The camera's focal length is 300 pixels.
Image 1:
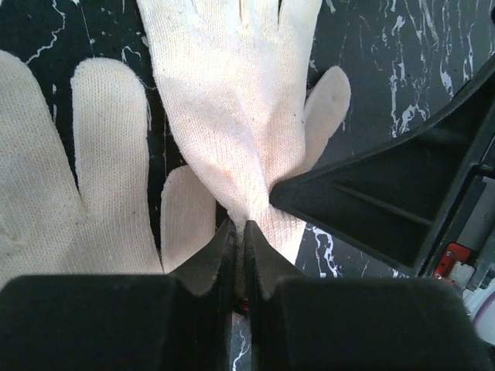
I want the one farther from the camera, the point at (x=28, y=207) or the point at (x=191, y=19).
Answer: The point at (x=191, y=19)
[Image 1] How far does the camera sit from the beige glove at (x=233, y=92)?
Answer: 0.160m
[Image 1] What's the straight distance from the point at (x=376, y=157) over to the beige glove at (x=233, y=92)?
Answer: 0.080m
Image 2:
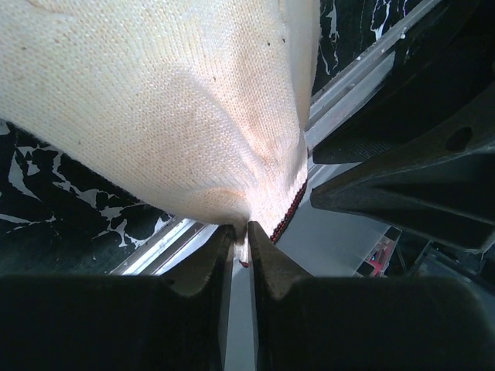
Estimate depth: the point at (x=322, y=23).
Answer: 0.169m
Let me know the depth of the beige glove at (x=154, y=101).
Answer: 0.099m
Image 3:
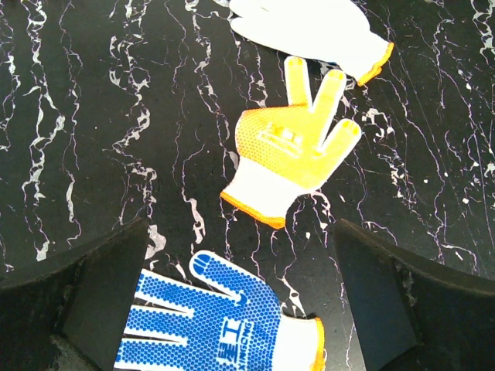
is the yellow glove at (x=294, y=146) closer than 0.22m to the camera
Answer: Nope
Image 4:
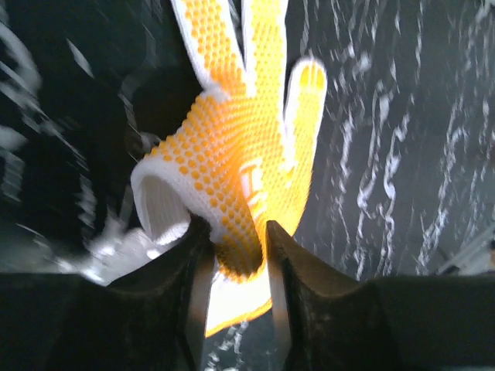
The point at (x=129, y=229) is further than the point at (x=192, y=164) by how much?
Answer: 0.025m
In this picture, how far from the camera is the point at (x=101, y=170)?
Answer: 0.131m
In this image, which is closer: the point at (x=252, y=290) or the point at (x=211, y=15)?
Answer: The point at (x=211, y=15)
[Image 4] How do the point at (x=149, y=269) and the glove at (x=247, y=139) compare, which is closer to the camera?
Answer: The point at (x=149, y=269)
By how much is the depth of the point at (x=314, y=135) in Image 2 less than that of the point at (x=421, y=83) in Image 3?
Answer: 0.159m
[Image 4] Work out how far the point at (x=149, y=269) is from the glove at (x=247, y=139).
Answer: 0.088m
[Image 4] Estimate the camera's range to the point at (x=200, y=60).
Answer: 0.136m
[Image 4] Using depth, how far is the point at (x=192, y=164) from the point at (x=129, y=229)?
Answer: 0.052m
